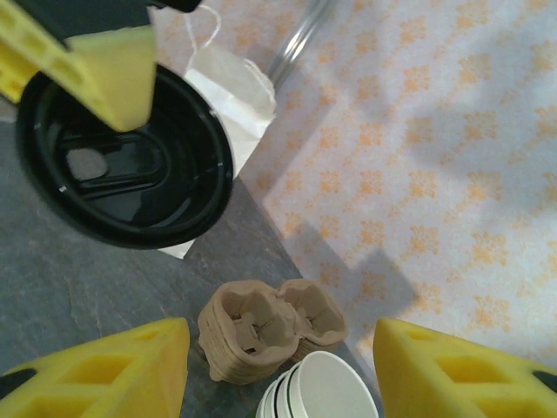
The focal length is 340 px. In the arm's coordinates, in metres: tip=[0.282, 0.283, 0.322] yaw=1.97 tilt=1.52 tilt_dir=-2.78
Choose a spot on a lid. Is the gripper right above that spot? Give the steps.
Lid: at (150, 186)
Going straight down, the gripper lands: below the picture
Error right in the picture ≈ -0.054 m
Error up in the picture ≈ 0.079 m
Picture right, in the arm's axes = (cos(yaw), sin(yaw)) = (cos(1.97), sin(1.97)) = (-0.389, 0.921)
Picture up, in the arm's axes = (-sin(yaw), cos(yaw)) = (-0.921, -0.389)
Move = error right × picture right + error up × picture up = -0.054 × (-0.389, 0.921) + 0.079 × (-0.921, -0.389) = (-0.052, -0.080) m
New position = tip + move = (0.282, 0.283) + (-0.052, -0.080) = (0.230, 0.203) m
Distance to move = √((-0.052)² + (-0.080)²) = 0.095 m
Lined up (within 0.02 m)? 0.095 ≥ 0.02, so no
